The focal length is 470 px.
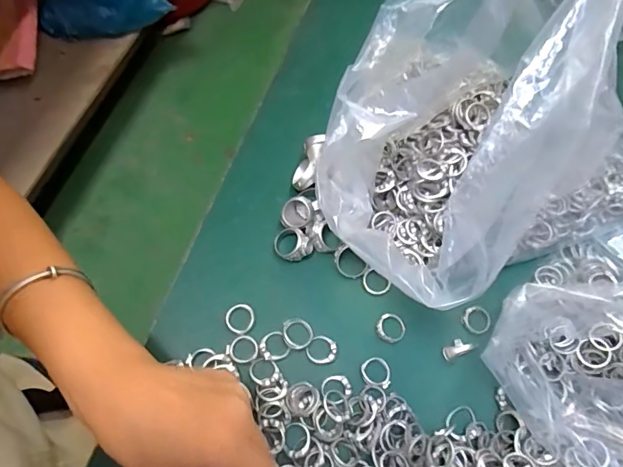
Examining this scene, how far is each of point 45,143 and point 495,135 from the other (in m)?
1.01

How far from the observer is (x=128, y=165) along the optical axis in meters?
1.20

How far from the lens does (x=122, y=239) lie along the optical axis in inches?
45.38

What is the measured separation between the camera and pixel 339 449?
1.038 ft

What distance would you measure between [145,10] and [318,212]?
2.988 feet

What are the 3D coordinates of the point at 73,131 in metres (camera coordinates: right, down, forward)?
(-0.519, -0.222, 1.013)

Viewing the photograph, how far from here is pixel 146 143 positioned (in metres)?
1.23

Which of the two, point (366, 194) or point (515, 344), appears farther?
point (515, 344)

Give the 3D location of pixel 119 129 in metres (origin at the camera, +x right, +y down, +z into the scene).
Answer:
(-0.495, -0.268, 1.204)

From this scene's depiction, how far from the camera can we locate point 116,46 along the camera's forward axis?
3.513 feet

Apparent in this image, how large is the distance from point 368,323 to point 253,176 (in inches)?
6.10

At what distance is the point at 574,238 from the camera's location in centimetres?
37.8

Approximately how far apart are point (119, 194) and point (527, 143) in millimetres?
1113

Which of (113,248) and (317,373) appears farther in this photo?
(113,248)

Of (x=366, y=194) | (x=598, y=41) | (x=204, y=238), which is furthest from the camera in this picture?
(x=204, y=238)

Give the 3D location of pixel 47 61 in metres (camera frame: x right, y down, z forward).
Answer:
(-0.583, -0.379, 1.028)

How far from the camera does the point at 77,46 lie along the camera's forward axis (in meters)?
1.07

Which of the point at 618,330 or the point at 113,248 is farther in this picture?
the point at 113,248

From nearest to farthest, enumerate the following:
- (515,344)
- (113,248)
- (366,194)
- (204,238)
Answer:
(366,194), (515,344), (204,238), (113,248)

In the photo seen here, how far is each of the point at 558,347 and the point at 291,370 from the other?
0.604 feet

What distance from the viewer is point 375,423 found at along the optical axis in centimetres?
31.6

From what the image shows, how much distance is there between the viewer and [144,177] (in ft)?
3.96

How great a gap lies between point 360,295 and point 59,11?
103.4cm
